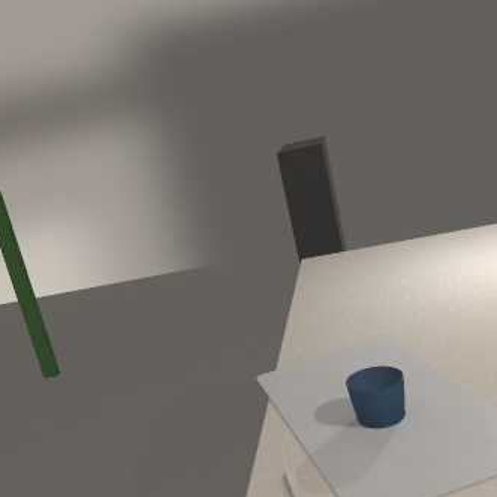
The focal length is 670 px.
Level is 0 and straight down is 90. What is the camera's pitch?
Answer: 12 degrees
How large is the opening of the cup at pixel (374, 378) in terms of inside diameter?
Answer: 7.7 centimetres
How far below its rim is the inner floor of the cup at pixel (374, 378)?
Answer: 5.4 centimetres
